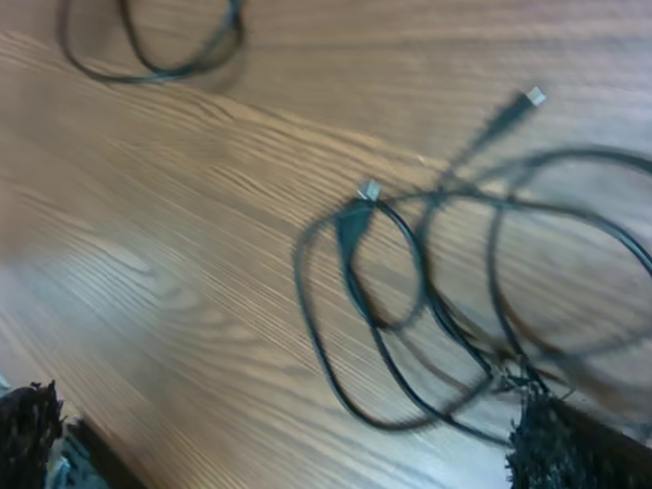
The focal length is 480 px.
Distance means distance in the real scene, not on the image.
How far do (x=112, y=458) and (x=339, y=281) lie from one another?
12.94 inches

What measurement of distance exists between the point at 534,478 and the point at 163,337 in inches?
14.74

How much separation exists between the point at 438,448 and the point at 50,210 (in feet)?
1.521

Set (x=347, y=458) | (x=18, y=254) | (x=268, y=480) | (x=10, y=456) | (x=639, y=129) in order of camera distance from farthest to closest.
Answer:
1. (x=18, y=254)
2. (x=268, y=480)
3. (x=347, y=458)
4. (x=639, y=129)
5. (x=10, y=456)

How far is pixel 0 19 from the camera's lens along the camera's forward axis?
0.553 m

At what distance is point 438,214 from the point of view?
0.281 m

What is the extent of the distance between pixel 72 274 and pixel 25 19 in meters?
0.305

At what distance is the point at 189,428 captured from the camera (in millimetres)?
404

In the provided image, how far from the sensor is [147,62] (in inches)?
16.14

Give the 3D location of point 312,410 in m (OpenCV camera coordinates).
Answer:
(-0.010, 0.117, 0.335)

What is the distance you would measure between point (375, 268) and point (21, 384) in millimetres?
516

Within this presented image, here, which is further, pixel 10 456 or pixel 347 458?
pixel 347 458

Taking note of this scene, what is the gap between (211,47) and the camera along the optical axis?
368 mm

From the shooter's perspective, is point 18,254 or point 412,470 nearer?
point 412,470

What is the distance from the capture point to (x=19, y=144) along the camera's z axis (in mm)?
540

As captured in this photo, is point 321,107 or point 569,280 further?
point 321,107

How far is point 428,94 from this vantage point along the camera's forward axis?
0.280 m

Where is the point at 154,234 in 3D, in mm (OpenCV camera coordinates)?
(-154, -9, 415)

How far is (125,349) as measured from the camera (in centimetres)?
44.8

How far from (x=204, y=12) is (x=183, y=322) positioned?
0.840ft

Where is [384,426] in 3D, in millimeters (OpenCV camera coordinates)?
(37, 116, 306)

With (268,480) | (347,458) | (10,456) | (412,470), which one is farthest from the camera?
(268,480)

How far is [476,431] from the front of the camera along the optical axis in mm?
275
